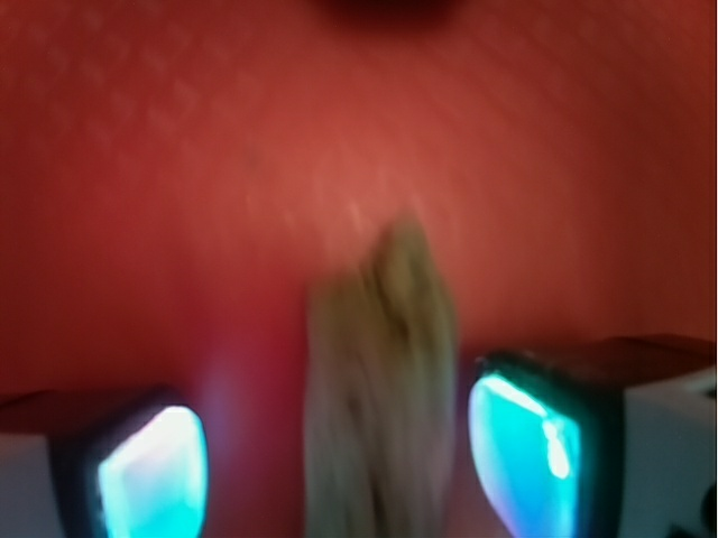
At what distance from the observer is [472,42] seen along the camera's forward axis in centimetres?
8.1

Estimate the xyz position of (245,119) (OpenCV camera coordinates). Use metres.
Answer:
(-0.021, -0.034, 0.080)

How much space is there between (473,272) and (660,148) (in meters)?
0.06

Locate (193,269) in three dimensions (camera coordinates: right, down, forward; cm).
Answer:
(-3.2, -0.1, 8.0)

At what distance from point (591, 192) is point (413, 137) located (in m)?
0.04

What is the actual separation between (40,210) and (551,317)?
0.12 m

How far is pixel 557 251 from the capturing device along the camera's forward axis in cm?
8.3

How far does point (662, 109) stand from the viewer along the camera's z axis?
8.5 cm

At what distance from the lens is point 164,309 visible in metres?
0.08

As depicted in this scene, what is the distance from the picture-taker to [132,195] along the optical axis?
0.08 meters

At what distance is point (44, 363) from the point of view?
0.08m

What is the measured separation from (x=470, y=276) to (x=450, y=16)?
6.0 centimetres

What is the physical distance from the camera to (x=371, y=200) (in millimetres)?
81

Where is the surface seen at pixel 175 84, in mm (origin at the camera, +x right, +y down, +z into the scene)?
(-36, -42, 78)

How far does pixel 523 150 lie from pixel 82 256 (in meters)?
0.10

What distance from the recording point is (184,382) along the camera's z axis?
0.08 meters

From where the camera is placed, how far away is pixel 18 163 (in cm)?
7.6

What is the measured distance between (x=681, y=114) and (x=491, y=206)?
6.0cm
